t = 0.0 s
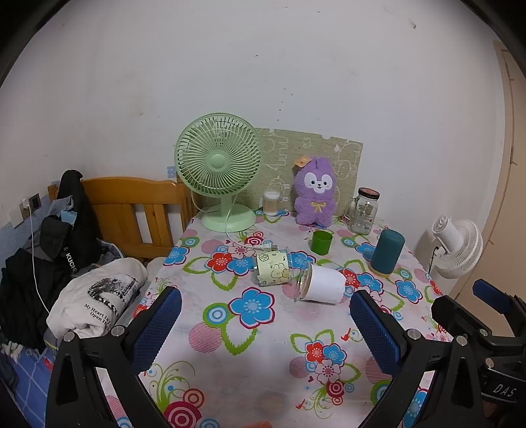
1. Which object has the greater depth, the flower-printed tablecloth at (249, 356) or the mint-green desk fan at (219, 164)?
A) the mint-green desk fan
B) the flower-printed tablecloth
A
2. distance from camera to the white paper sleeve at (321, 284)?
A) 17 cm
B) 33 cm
B
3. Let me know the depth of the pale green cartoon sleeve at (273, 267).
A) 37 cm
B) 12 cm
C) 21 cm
A
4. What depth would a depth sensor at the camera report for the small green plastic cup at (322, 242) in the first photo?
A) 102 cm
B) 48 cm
B
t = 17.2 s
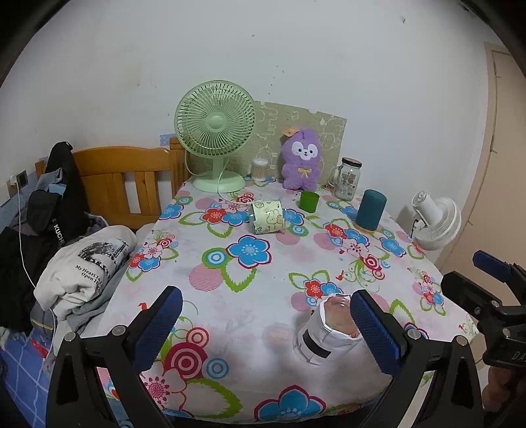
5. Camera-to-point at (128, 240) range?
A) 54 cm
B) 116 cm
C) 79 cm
A
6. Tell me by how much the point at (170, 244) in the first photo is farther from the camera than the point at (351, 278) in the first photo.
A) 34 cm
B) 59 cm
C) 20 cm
A
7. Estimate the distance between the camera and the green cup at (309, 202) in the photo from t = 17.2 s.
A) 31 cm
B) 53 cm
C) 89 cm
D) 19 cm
B
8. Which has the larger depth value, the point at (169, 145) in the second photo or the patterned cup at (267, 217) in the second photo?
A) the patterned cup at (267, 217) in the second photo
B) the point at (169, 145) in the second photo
B
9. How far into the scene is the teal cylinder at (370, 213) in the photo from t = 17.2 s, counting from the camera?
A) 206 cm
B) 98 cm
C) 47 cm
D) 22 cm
C
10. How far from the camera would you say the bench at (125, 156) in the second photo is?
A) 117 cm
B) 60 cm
B
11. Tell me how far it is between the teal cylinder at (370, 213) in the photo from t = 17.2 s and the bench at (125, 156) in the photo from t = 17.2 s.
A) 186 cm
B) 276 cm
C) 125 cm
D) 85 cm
D
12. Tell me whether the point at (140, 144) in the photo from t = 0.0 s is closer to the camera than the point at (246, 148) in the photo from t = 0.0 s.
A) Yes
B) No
B
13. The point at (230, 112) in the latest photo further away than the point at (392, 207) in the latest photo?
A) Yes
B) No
B
